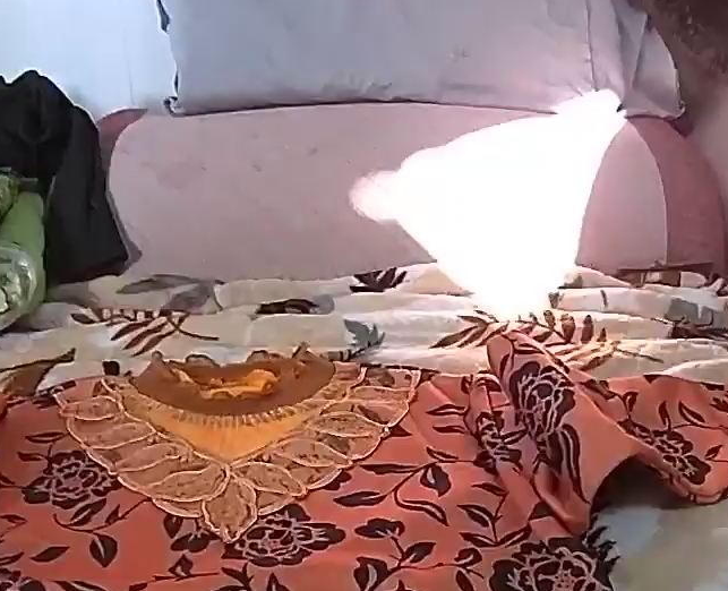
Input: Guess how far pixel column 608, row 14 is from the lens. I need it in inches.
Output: About 33 inches.
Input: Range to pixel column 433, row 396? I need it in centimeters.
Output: It's 54 centimeters away.
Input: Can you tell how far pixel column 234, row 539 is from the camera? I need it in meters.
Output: Around 0.39 meters.
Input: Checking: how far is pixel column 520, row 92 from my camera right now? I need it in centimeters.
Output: 83 centimeters or so.
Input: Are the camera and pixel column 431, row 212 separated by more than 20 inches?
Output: yes
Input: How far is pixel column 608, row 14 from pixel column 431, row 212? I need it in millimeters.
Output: That's roughly 392 millimeters.
